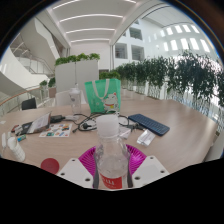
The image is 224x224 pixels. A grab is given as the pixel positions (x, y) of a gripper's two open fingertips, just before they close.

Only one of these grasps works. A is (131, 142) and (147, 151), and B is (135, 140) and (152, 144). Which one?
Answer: B

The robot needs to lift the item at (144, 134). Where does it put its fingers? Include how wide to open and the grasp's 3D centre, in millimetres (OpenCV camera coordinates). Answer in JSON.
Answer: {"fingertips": [[140, 134], [154, 142]], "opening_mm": 83, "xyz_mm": [159, 123, 364]}

